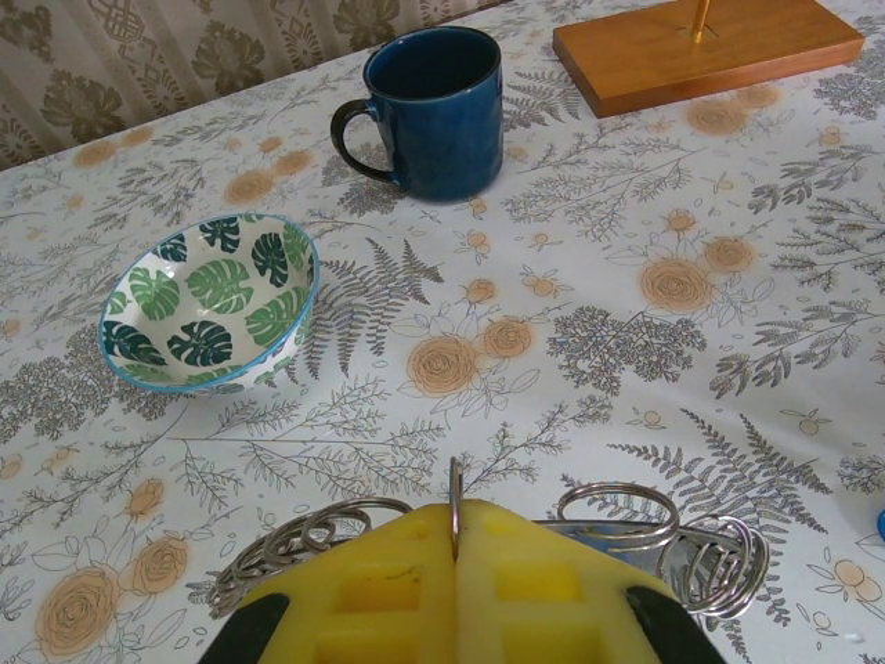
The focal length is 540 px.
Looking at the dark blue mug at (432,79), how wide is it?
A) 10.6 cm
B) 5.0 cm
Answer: A) 10.6 cm
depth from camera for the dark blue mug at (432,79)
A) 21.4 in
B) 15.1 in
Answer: B) 15.1 in
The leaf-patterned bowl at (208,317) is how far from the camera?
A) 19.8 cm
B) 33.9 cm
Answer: B) 33.9 cm
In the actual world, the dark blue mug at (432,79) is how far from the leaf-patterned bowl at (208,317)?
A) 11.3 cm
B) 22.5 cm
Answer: B) 22.5 cm
